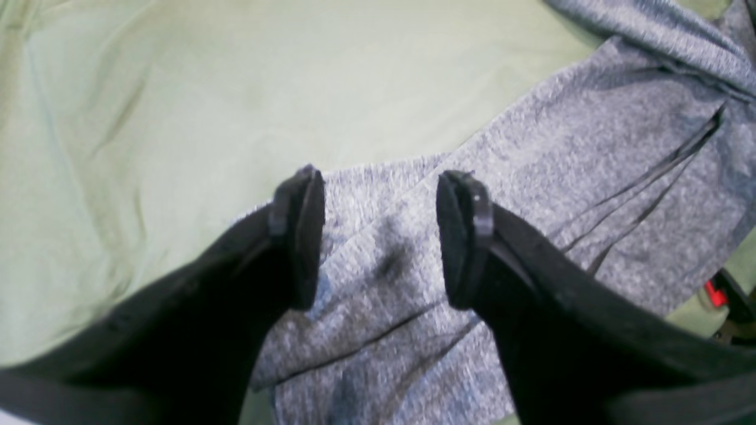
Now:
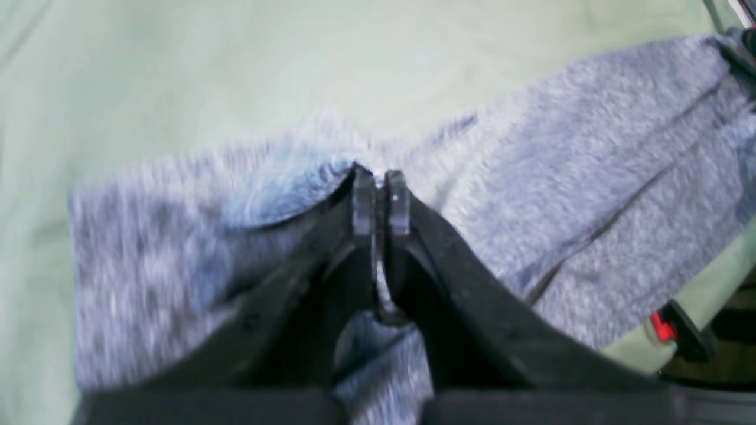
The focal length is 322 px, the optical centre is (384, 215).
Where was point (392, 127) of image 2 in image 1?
[439, 143]
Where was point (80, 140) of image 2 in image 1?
[202, 191]
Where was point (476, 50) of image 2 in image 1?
[507, 58]
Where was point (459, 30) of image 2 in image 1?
[489, 42]
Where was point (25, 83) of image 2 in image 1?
[156, 152]
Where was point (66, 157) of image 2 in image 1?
[195, 205]
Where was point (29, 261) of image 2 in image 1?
hidden
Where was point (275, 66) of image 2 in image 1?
[335, 106]
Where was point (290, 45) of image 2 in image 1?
[344, 85]
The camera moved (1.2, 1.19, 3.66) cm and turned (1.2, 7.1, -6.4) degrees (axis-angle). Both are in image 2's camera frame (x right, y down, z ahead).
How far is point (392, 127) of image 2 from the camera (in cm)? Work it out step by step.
Match in image 1: (439, 143)
Lens distortion: small
With the camera's turn undone = (439, 143) rotated by (-1.2, -7.1, 6.4) degrees = (406, 155)
Parallax in y = 155 - 127 = 28 px
Pixels from centre = 155 - 215 = -60 px
Depth = (focal length * move down - pixels from centre * move ahead) / parallax = (322 * 1.19 - (-60) * 3.66) / 28 = (383.18 - (-219.6)) / 28 = 602.78 / 28 = 21.5 cm
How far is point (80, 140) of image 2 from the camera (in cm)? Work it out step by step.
Match in image 1: (202, 191)
Lens distortion: small
With the camera's turn undone = (202, 191) rotated by (-1.2, -7.1, 6.4) degrees = (150, 172)
Parallax in x = 150 - 80 = 70 px
Pixels from centre = 150 - 384 = -234 px
Depth = (focal length * move right - pixels from centre * move ahead) / parallax = (322 * 1.2 - (-234) * 3.66) / 70 = (386.4 - (-856.44)) / 70 = 1242.84 / 70 = 17.8 cm
